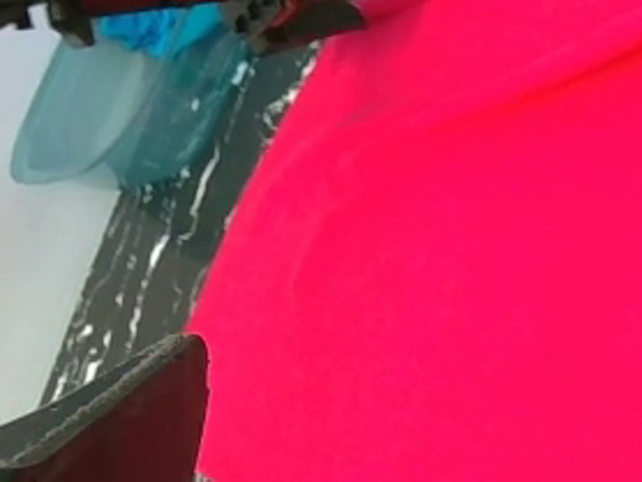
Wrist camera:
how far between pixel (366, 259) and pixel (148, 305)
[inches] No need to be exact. 10 inches
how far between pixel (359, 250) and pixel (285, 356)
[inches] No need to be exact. 3 inches
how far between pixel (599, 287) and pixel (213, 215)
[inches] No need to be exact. 15 inches
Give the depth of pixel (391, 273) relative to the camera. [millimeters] 512 millimeters
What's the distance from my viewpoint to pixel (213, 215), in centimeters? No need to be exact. 71 centimeters
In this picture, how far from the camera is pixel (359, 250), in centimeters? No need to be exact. 54 centimeters
